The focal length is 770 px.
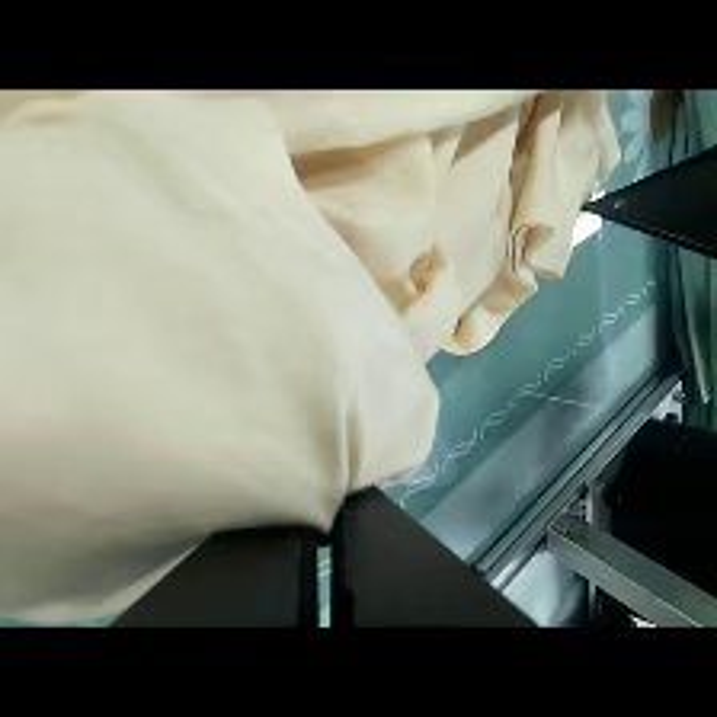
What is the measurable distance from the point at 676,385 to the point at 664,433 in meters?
0.077

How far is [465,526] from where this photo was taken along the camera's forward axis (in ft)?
1.361

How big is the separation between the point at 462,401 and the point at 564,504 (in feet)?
0.451

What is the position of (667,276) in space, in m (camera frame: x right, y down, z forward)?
(0.245, -0.069, 0.566)

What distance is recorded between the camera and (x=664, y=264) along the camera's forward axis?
55.9 centimetres

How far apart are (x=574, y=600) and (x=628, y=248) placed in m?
0.241

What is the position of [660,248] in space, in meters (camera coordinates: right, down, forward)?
(0.234, -0.088, 0.550)

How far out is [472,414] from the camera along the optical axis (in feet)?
1.317

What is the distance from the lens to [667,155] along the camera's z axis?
0.524 metres

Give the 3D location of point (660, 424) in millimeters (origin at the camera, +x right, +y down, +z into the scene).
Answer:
(238, 39, 561)

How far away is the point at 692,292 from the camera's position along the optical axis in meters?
0.563

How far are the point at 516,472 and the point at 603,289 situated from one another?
0.448 ft

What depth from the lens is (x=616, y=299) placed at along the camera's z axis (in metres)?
0.507

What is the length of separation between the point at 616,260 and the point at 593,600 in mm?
235

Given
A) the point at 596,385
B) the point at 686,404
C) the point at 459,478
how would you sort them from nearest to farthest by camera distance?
the point at 459,478
the point at 596,385
the point at 686,404

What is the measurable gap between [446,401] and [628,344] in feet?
0.714

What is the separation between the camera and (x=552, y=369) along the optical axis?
45.8cm

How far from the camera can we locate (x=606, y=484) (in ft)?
1.712

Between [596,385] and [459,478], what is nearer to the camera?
[459,478]

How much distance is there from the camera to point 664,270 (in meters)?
0.561

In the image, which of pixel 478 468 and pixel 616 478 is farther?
pixel 616 478

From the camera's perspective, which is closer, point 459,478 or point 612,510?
point 459,478

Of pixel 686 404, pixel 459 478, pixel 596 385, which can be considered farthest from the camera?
pixel 686 404
